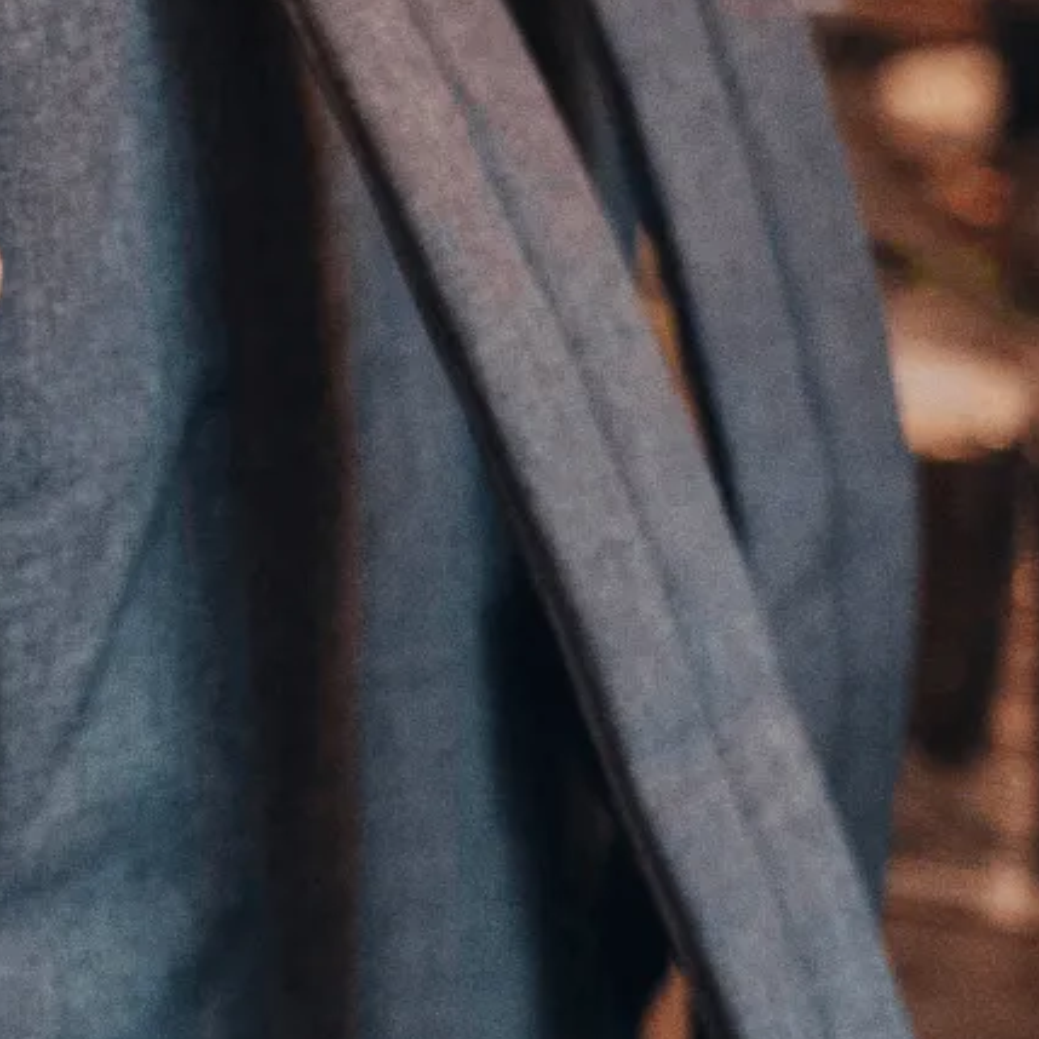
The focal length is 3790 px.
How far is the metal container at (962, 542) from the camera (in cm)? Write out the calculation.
Edges: (937, 333), (959, 770)
True span ≈ 14.3 cm
Apparent span = √((959 − 937)² + (770 − 333)²) = 438 px
Depth = focal length × true span ÷ apparent span = 3790 × 14.3 ÷ 438 = 123.7 cm
